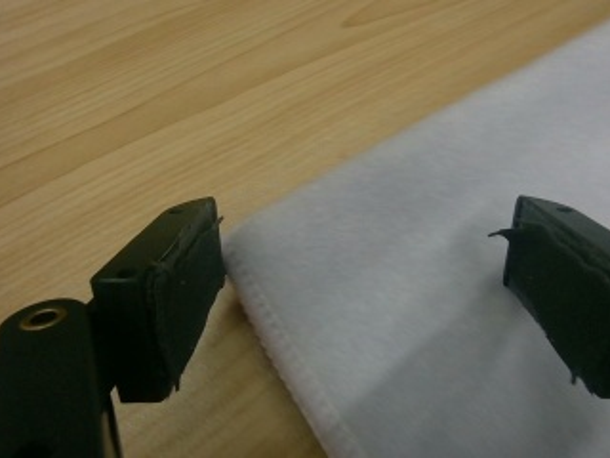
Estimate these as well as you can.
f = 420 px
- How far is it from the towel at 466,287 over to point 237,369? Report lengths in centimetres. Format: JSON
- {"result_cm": 6.0}
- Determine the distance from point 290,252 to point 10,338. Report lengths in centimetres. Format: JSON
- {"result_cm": 5.6}
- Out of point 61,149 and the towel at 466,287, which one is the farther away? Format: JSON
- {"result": "point 61,149"}
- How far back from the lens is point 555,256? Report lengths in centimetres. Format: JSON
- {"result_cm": 7.8}
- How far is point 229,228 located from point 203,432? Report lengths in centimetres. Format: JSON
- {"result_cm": 5.1}
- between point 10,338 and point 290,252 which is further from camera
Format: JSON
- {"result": "point 290,252"}
